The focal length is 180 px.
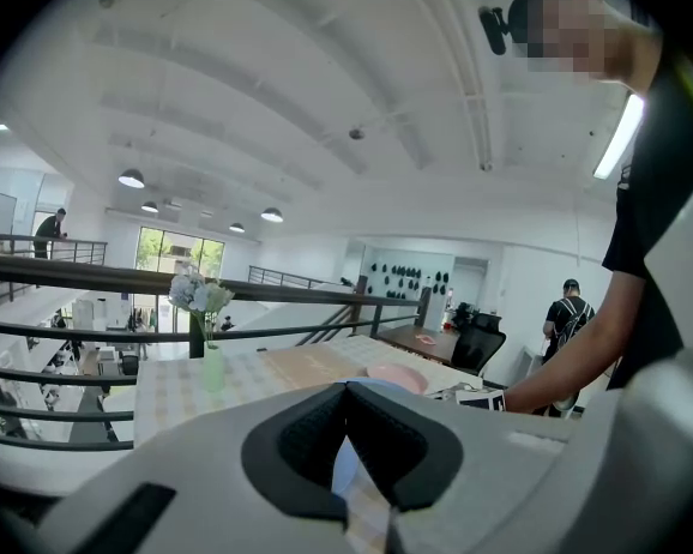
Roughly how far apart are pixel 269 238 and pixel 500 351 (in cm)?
636.8

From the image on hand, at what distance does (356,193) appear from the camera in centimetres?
403.0

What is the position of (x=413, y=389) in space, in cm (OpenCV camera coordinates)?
(24.7, 41.1, 57.6)

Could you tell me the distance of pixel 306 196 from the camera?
4.738 m

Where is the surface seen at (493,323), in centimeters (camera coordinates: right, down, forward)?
(135.0, 40.2, 136.6)

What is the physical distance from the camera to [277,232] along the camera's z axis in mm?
5346

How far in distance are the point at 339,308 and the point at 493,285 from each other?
10.662ft

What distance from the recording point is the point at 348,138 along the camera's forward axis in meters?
2.801

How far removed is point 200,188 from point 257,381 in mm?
5726

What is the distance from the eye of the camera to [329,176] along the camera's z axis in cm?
396.8

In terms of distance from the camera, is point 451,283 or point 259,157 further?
point 451,283

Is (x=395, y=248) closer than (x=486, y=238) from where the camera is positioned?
No

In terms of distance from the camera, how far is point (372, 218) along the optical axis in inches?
150.43

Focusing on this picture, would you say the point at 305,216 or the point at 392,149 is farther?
the point at 305,216

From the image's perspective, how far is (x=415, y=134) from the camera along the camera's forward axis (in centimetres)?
235.9

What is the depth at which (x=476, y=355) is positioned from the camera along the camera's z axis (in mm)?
1332

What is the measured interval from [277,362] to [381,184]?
3.967 m

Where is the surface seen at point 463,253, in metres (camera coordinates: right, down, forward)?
(2.723, -0.581, 3.824)

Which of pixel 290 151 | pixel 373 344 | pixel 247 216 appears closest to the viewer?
pixel 373 344

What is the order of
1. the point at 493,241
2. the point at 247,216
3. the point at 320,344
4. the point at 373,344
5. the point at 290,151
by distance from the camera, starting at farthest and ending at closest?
the point at 247,216
the point at 290,151
the point at 493,241
the point at 373,344
the point at 320,344

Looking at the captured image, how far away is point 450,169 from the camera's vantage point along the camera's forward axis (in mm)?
2873

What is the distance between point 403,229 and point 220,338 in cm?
343.9

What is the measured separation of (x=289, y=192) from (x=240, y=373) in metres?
4.952
